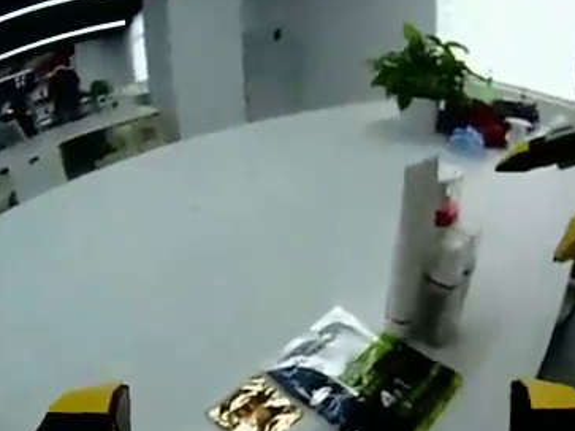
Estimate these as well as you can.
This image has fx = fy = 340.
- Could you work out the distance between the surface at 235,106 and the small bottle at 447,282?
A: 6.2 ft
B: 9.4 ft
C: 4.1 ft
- B
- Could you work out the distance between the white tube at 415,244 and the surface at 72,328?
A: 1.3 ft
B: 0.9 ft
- A
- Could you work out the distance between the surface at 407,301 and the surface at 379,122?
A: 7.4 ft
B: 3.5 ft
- B
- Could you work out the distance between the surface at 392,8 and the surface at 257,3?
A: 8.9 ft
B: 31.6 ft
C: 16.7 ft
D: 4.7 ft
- D
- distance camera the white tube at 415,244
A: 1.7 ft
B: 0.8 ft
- B
